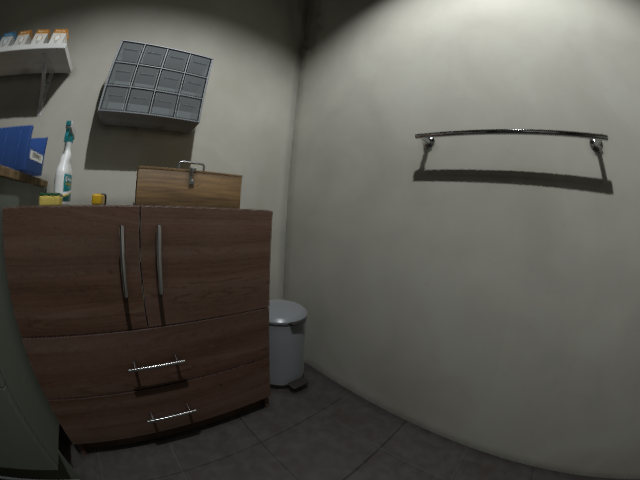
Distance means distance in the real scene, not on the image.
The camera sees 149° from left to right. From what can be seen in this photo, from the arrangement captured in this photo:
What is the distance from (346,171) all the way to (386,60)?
0.528 meters

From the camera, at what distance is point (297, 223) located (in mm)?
1246

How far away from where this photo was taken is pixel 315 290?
1.161 metres

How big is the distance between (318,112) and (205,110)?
1.790 feet

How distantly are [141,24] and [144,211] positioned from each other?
961mm

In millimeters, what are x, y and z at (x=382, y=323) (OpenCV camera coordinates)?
(240, 321, 892)

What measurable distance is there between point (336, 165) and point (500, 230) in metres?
0.711

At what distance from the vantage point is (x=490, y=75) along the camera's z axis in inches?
21.23

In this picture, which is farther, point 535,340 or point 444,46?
point 444,46

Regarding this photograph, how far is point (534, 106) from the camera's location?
1.501 feet

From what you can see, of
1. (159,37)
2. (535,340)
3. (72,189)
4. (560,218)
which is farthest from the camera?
(159,37)

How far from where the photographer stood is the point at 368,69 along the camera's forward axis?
2.909ft

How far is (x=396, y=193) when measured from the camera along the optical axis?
33.16 inches

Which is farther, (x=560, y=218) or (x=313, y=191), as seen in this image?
(x=313, y=191)

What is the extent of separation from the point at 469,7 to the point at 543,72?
0.405 meters

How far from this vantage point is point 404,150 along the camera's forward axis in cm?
80.8

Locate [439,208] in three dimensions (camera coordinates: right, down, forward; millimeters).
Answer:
(385, -102, 728)

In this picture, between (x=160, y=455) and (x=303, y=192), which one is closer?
(x=160, y=455)

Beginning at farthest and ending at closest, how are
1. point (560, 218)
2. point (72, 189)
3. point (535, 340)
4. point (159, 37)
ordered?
point (159, 37) → point (72, 189) → point (535, 340) → point (560, 218)

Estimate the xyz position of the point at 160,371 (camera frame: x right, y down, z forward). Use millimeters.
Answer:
(-459, 378, 536)

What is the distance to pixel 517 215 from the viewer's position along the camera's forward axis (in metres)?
0.545

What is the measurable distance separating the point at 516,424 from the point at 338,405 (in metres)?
0.727

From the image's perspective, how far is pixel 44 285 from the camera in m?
0.308
